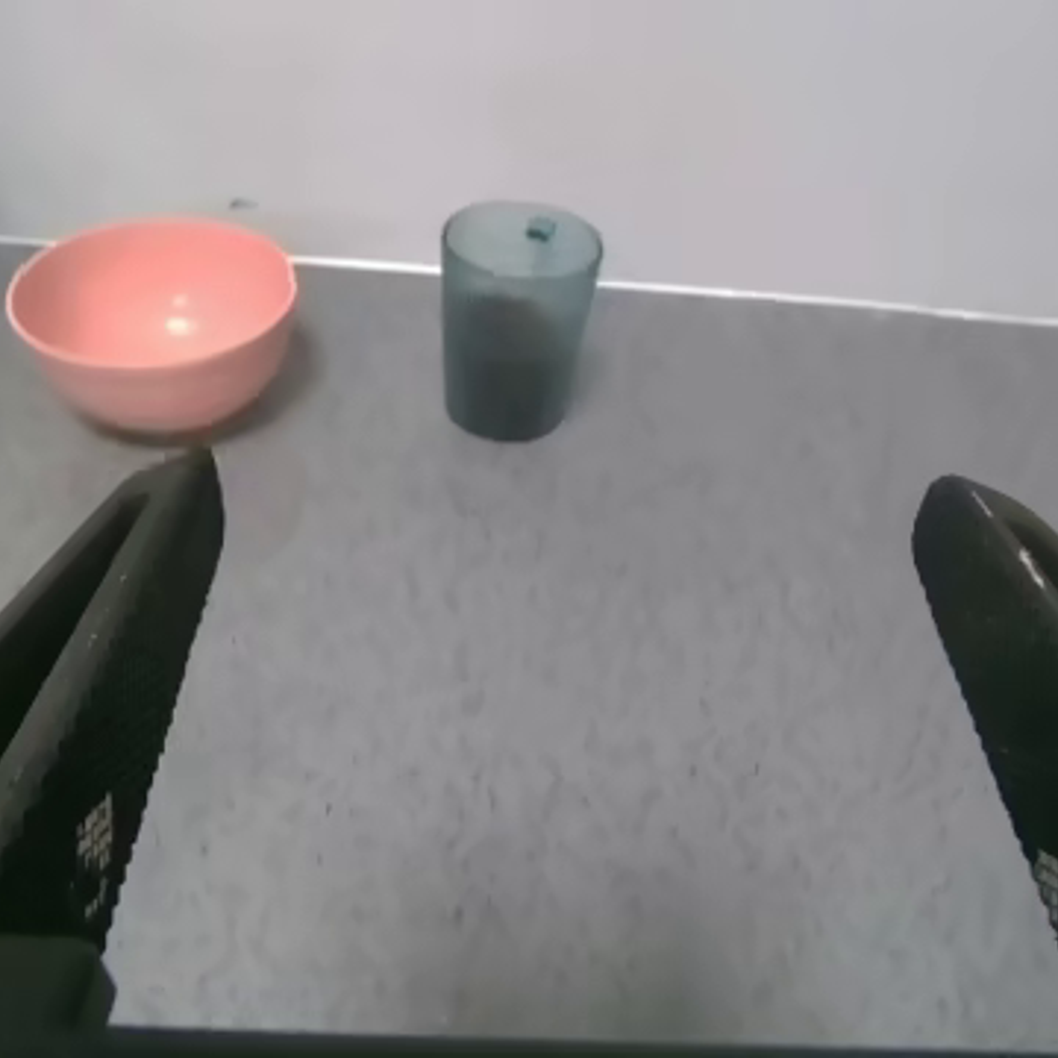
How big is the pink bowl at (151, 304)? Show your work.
True span ≈ 14.2 cm
Opposite edges: (13, 324), (289, 324)
Apparent span = 289 - 13 = 276 px
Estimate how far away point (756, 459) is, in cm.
55.6
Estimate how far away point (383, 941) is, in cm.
34.2
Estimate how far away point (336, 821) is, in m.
0.374
